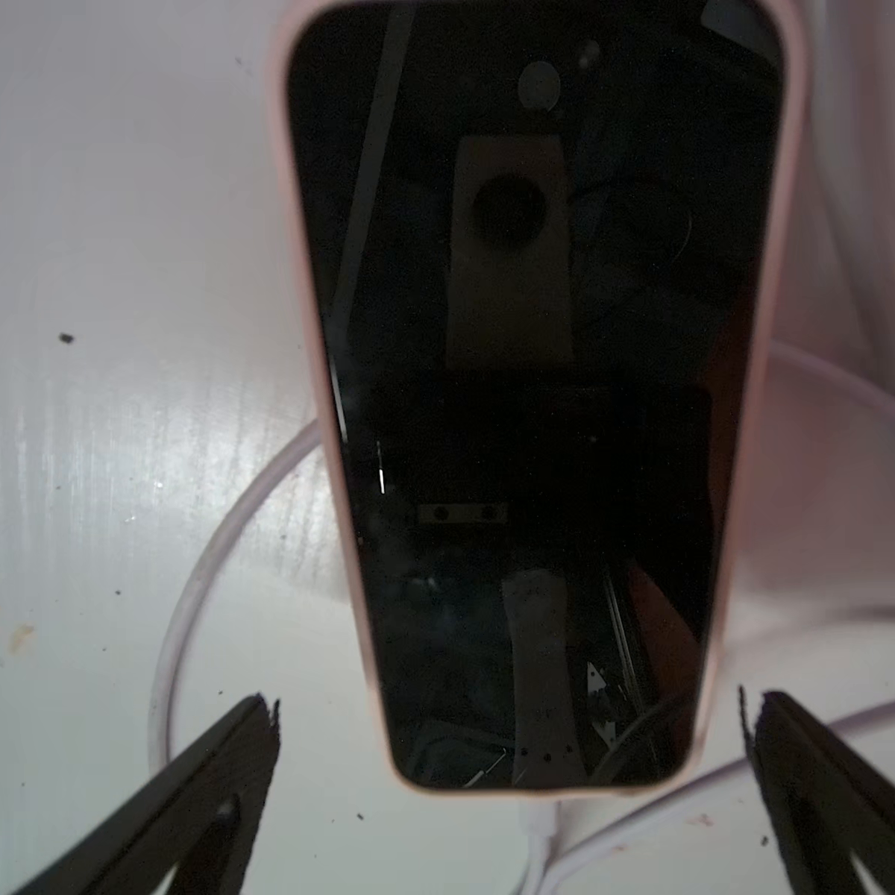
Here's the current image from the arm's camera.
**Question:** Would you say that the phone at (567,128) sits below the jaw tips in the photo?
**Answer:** No

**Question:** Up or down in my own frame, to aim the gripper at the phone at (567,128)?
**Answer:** Up

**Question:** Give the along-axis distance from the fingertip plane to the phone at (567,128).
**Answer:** 25 mm

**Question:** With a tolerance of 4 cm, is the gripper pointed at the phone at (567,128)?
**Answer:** No

